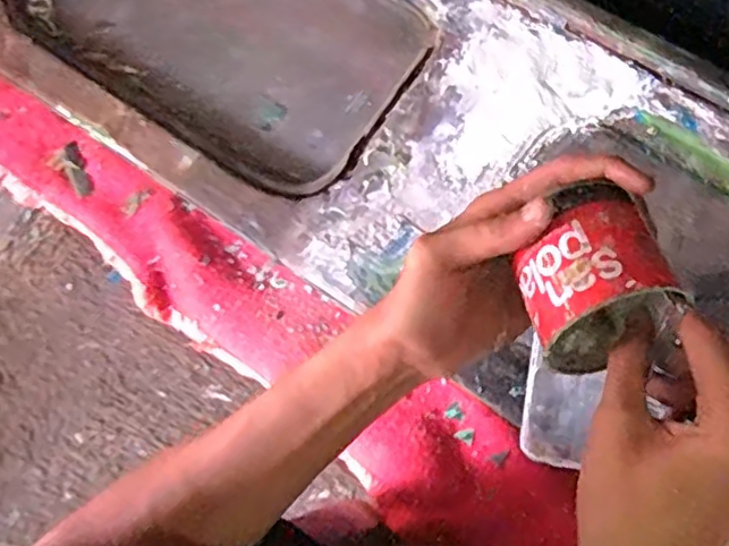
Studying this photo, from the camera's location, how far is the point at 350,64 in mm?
713

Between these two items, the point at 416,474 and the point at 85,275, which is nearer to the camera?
the point at 416,474

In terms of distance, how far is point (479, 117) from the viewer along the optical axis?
26.46 inches

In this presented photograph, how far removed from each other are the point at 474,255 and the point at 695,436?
0.121 meters

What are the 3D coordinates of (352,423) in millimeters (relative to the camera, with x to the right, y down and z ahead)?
(-4, 78, 382)

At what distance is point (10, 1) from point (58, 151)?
0.550 feet

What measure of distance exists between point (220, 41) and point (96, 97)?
13.8 cm

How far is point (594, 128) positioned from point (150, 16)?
1.608 ft

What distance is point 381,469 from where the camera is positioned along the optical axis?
683 millimetres

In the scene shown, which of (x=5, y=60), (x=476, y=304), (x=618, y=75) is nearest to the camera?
(x=476, y=304)

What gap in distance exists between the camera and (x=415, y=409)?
68.6 centimetres

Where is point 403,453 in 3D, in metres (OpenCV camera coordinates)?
(0.041, 0.170, 0.680)

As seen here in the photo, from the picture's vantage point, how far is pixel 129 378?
1.492 meters

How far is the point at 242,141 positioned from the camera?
73.6 centimetres

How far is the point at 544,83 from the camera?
26.11 inches

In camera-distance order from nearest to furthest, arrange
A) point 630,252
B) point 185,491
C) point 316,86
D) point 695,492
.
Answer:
point 695,492 → point 630,252 → point 185,491 → point 316,86

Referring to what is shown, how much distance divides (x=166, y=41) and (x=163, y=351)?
824 millimetres

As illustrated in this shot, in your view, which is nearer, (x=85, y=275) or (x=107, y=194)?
(x=107, y=194)

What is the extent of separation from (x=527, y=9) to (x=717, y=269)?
0.321 m

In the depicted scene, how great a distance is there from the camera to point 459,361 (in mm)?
368

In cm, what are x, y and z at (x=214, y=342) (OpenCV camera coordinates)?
(-14.7, 7.0, 76.9)

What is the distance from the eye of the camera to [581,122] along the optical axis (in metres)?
0.648

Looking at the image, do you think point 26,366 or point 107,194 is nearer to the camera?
point 107,194
